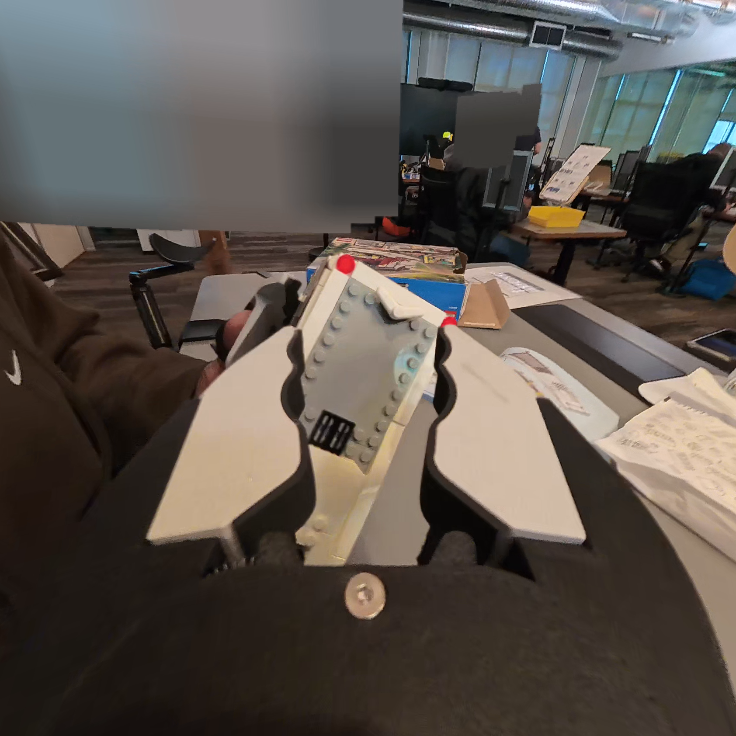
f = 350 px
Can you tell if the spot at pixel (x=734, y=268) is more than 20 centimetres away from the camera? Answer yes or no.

Yes

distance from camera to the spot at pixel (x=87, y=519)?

6.7 centimetres

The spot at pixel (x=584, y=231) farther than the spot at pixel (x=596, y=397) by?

181.7 centimetres

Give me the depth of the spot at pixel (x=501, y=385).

9.6 centimetres

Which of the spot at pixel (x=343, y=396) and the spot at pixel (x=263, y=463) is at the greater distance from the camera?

The spot at pixel (x=343, y=396)

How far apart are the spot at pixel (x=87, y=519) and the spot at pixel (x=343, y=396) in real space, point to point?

10.1 centimetres

